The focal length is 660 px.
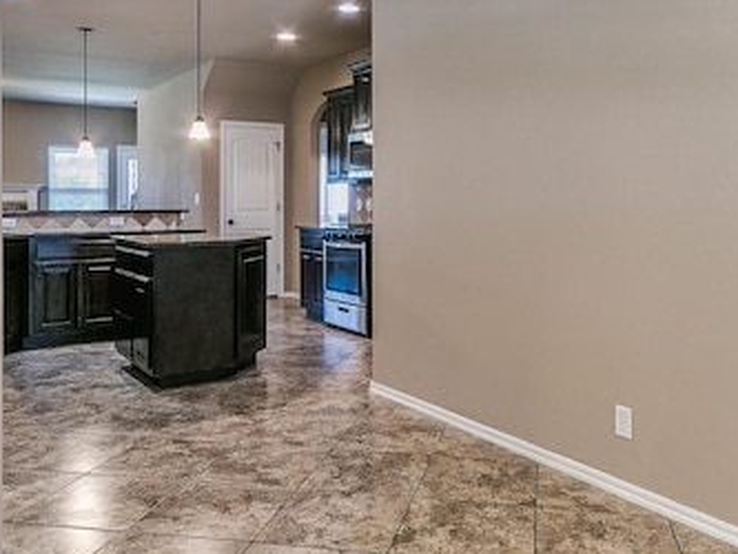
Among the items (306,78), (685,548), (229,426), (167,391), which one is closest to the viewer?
(685,548)

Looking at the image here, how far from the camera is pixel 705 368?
2.31 metres

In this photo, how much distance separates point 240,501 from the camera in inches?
113

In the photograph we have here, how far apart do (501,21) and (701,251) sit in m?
1.53

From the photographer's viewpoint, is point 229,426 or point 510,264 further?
point 229,426

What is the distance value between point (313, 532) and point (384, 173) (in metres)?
2.19

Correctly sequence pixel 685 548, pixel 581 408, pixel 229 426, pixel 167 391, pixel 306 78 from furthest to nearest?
pixel 306 78
pixel 167 391
pixel 229 426
pixel 581 408
pixel 685 548

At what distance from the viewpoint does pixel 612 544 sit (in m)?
2.35

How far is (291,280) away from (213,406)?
4.56 metres

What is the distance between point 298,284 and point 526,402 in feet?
18.7

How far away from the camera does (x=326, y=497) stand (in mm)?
2870

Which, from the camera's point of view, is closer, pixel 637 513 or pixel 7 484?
pixel 637 513

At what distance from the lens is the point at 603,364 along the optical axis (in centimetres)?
272

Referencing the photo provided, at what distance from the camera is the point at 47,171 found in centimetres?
1205

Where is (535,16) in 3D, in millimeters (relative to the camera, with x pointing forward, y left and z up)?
(2865, -770, 1208)

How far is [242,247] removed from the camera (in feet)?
15.5

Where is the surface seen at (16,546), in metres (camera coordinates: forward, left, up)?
(2.62, 1.18, -0.90)

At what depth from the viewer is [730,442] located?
2.26 metres

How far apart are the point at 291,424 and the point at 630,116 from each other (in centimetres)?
242

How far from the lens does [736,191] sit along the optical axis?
2115 mm

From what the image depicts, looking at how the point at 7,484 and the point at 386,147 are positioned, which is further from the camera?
the point at 386,147

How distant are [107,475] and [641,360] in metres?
2.35

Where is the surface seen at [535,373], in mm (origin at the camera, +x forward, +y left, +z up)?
(3093, -789, -439)
